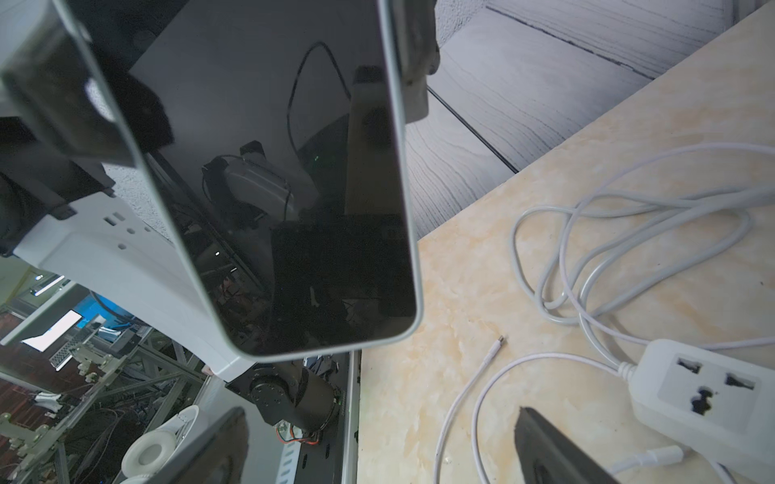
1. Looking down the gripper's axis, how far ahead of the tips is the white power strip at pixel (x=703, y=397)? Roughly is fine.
4 cm or so.
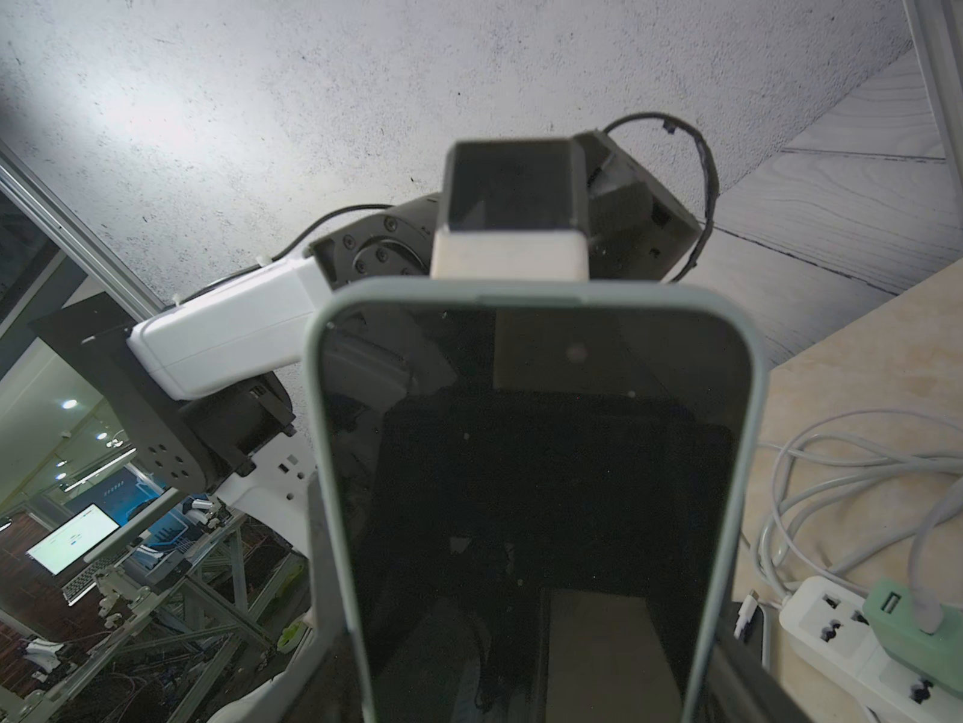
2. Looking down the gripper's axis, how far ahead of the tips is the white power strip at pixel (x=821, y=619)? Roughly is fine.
12 cm or so.
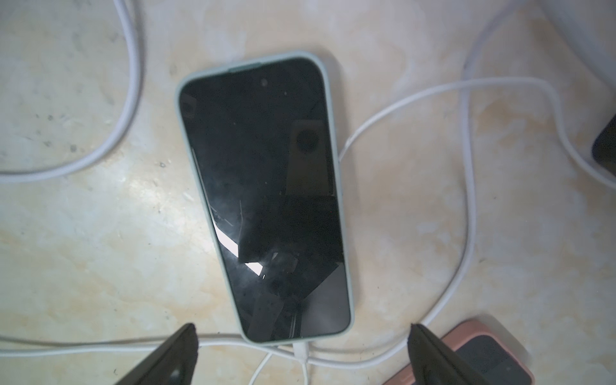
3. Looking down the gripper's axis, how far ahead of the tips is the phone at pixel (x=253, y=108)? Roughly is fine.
5 cm or so.
